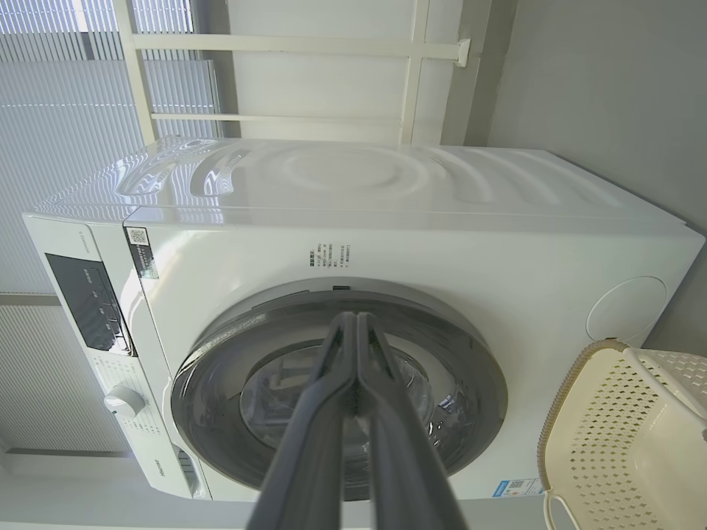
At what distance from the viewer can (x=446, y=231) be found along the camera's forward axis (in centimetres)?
40.5

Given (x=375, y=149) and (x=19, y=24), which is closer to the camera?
(x=375, y=149)

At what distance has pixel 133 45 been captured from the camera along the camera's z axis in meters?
0.870

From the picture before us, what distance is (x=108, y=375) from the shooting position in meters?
0.510

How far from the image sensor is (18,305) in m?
1.302

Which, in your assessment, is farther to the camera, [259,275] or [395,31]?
[395,31]

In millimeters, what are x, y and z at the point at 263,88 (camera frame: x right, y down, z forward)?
(-268, -526, 1063)

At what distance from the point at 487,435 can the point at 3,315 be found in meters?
1.738

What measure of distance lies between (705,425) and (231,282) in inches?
19.45

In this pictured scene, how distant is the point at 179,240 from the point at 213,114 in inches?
31.14

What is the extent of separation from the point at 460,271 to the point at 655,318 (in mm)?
283

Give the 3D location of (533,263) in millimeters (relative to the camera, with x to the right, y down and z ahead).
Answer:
(212, -1, 429)

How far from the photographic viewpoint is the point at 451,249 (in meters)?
0.417

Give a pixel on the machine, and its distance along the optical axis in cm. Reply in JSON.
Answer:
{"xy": [464, 243], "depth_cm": 41.3}

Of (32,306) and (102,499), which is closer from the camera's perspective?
(32,306)

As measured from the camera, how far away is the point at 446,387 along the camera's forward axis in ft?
1.622

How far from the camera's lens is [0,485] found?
5.099ft

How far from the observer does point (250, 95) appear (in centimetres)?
107.1
